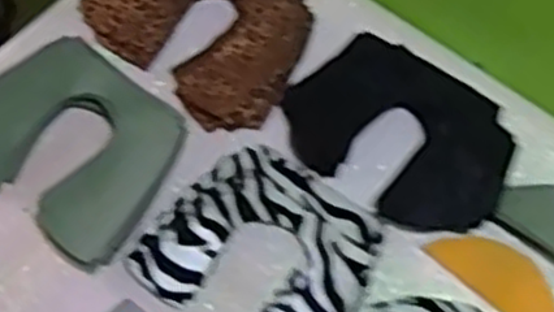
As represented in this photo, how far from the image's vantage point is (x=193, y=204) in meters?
0.648

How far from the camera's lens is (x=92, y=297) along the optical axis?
2.038ft

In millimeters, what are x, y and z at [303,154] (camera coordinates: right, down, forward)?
(21, -2, 699)

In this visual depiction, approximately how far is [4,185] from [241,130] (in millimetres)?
187

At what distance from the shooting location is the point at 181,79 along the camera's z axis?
2.304 feet

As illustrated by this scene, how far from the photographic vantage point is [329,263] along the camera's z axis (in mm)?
636

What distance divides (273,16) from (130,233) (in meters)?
0.217

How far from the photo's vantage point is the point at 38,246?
640mm

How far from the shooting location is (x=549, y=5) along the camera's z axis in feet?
2.155

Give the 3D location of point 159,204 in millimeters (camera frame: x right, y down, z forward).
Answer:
(-87, 36, 648)

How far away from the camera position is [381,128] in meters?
0.700

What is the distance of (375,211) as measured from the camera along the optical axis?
0.668 meters

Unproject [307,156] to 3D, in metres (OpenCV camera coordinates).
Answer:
(0.024, 0.000, 0.699)

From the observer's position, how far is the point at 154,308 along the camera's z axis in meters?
0.618

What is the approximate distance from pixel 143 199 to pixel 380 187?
17.9 cm

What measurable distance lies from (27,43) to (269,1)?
0.203m

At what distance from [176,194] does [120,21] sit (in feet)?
0.517
